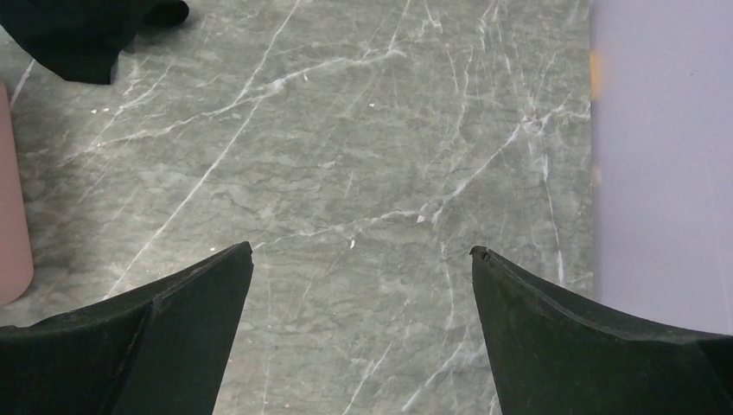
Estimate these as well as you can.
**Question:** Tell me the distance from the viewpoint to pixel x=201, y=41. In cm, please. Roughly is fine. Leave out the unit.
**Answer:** 40

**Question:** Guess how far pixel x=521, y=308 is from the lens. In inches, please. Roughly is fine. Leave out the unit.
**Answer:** 4

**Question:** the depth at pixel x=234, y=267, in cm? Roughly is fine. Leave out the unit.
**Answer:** 13

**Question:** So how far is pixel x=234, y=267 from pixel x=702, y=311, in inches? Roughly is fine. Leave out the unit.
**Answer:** 14

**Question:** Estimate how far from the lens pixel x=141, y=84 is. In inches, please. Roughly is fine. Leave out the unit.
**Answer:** 15

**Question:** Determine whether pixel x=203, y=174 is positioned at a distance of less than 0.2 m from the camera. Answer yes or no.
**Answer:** no

